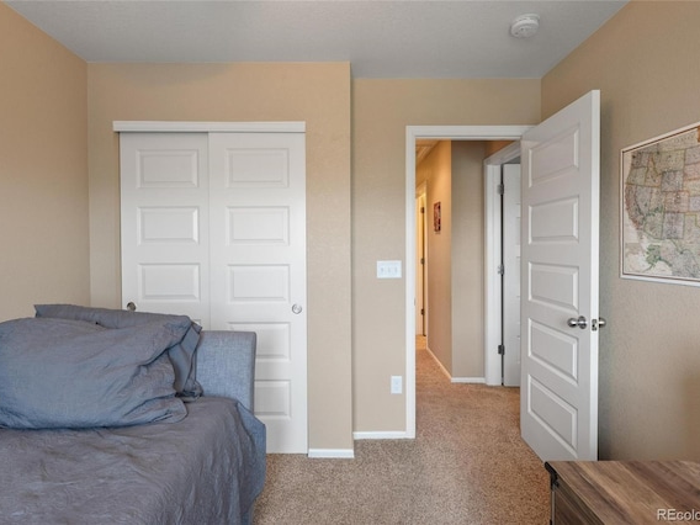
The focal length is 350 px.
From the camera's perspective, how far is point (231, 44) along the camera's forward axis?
202 centimetres

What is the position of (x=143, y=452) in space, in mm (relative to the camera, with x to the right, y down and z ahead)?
(-604, 557, 1019)

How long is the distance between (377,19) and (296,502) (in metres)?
2.52

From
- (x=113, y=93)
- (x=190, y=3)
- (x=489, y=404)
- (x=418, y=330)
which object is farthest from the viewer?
(x=418, y=330)

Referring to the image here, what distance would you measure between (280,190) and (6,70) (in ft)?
4.69

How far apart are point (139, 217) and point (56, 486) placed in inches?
69.8

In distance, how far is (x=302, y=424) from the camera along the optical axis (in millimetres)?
2283

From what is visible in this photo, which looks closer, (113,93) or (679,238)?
(679,238)

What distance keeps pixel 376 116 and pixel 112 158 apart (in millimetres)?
1753

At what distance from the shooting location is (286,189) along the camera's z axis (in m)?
2.28

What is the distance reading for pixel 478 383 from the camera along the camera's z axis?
11.5ft

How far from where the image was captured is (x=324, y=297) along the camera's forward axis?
7.38 feet

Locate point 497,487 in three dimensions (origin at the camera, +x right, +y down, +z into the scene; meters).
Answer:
(0.80, 1.23, 1.94)

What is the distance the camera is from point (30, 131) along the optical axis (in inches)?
70.9

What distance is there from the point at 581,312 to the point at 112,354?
2062 mm

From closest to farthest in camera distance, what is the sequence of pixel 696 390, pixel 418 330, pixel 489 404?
pixel 696 390, pixel 489 404, pixel 418 330

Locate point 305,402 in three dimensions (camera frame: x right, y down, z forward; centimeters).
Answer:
(-29, 91, 229)

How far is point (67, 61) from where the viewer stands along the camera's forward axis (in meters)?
2.06

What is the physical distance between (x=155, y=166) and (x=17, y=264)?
0.93m

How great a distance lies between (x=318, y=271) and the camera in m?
2.25

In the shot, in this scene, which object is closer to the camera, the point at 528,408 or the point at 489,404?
the point at 528,408

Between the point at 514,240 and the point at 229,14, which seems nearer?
the point at 229,14

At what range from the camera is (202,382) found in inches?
59.6
